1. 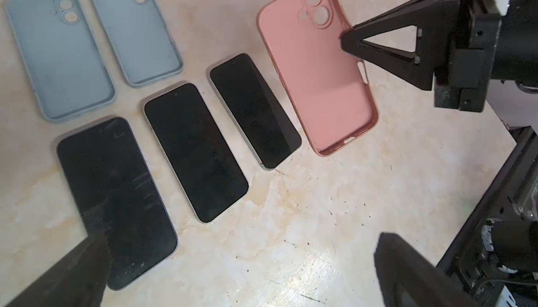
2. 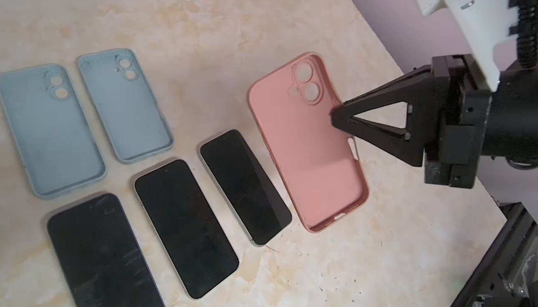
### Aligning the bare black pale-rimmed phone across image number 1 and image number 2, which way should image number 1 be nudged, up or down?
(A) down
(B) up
(A)

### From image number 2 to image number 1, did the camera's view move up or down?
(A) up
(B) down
(B)

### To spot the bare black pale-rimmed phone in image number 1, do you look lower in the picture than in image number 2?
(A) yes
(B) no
(B)

